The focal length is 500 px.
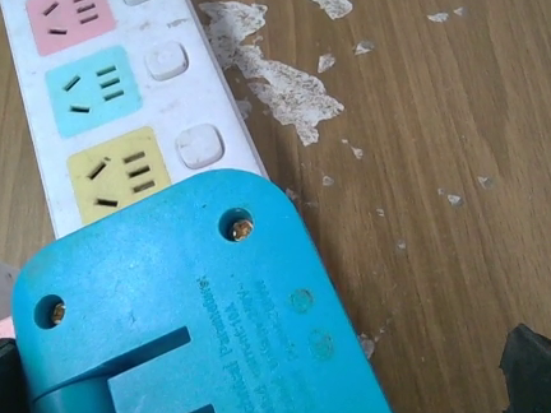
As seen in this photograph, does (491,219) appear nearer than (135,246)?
No

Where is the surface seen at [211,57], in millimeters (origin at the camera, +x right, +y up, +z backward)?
(-26, 59, -196)

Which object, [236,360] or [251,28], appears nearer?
[236,360]

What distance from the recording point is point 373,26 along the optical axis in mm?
231

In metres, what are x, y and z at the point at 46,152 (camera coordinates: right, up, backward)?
(-0.086, 0.020, -0.185)

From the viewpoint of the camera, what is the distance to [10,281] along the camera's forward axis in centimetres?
14.1

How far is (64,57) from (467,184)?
17.1 centimetres

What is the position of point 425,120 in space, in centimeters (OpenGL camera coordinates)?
(6.4, 3.7, -21.2)

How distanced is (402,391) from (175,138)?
0.397 ft

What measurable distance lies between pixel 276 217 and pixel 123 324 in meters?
0.031

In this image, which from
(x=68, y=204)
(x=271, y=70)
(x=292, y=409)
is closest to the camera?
(x=292, y=409)

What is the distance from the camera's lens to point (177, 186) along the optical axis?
9.0 centimetres

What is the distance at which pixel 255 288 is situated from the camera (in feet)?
0.266

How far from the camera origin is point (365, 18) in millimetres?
233

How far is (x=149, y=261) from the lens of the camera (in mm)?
86

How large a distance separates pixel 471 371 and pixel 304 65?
0.143m

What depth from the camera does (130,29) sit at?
0.202 metres

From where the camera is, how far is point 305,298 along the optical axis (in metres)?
0.079

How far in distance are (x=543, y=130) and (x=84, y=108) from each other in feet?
0.610

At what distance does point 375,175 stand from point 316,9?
9.0cm

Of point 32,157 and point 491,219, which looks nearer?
point 491,219

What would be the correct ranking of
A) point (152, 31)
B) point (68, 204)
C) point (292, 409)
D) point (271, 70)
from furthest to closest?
point (271, 70) > point (152, 31) > point (68, 204) > point (292, 409)

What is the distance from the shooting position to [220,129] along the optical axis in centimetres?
18.3
